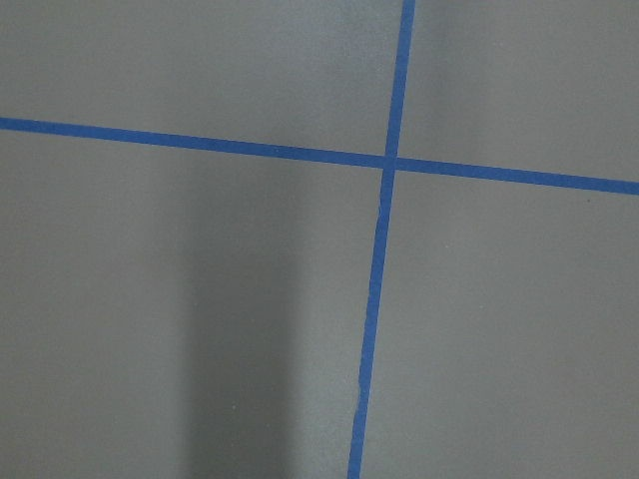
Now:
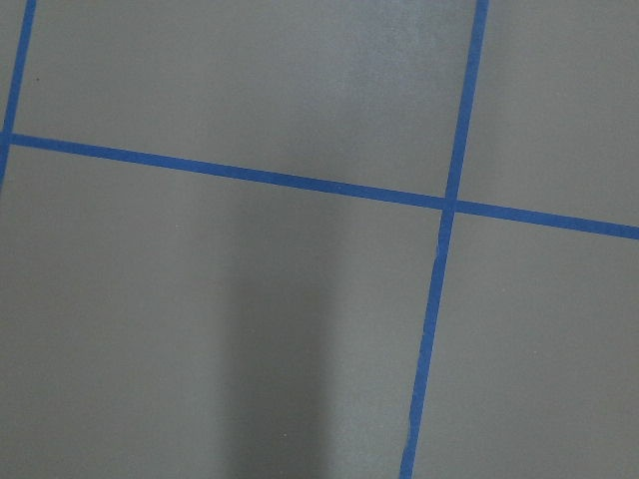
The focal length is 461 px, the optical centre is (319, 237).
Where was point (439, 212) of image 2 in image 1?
[380, 170]
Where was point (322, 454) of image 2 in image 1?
[273, 423]
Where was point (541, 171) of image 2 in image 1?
[480, 124]
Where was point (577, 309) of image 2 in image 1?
[521, 262]
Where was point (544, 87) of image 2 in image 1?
[480, 38]
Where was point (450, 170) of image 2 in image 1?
[389, 127]
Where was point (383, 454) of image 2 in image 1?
[335, 419]
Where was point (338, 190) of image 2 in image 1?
[276, 152]
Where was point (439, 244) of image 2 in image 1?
[382, 204]
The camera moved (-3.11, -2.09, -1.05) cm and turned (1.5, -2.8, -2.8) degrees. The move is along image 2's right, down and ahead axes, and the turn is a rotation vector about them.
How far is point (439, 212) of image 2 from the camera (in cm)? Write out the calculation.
Same point in image 1: (380, 170)
Lens distortion: small
Corrected for the turn = (380, 170) rotated by (-1.5, 2.8, 2.8) degrees = (406, 185)
Shift in x = 406 - 439 = -33 px
Pixels from centre = 406 - 319 = 87 px
Depth = (focal length * move right - pixels from centre * move ahead) / shift = (461 * (-3.11) - 87 * (-1.05)) / (-33) = (-1433.71 - (-91.35)) / (-33) = -1342.36 / (-33) = 40.7 cm
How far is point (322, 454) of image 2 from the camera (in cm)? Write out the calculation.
Same point in image 1: (273, 423)
Lens distortion: small
Corrected for the turn = (273, 423) rotated by (-1.5, 2.8, 2.8) degrees = (286, 434)
Shift in x = 286 - 322 = -36 px
Pixels from centre = 286 - 319 = -33 px
Depth = (focal length * move right - pixels from centre * move ahead) / shift = (461 * (-3.11) - (-33) * (-1.05)) / (-36) = (-1433.71 - 34.65) / (-36) = -1468.36 / (-36) = 40.8 cm
